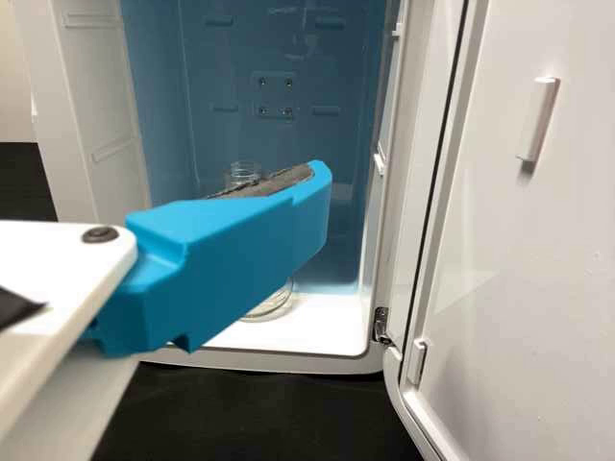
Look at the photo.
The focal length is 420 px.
Can you see whether the point at (541, 160) or the point at (137, 158) is farther from the camera?
=> The point at (137, 158)
Tell me the distance between the point at (89, 90) and the point at (137, 158).
=> 81 mm
Compute the depth of the point at (167, 188) in camera coordinates.
=> 439 mm
How far is the point at (573, 115) from where the picture was taken?
=> 161 mm
